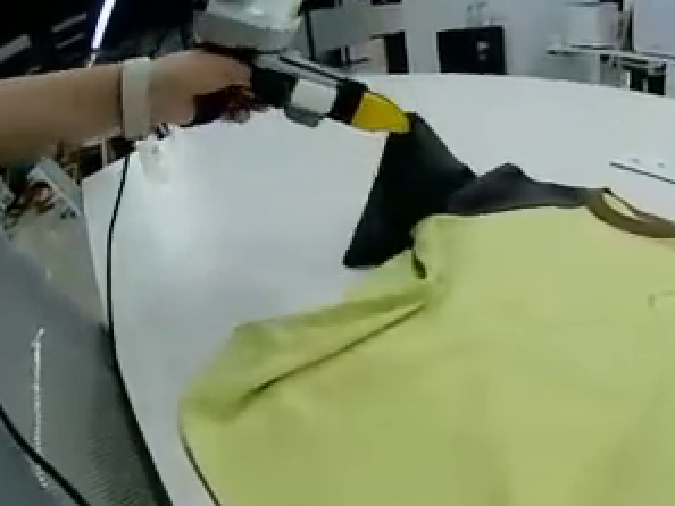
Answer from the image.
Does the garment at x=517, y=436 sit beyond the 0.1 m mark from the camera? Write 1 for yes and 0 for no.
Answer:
1
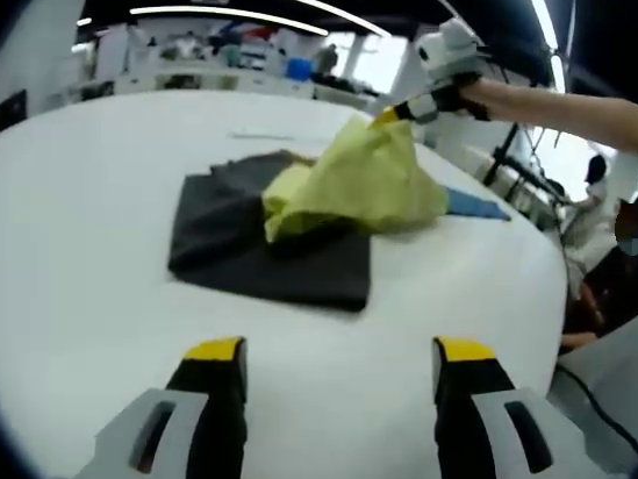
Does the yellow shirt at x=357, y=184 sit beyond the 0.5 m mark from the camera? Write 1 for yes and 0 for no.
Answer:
0
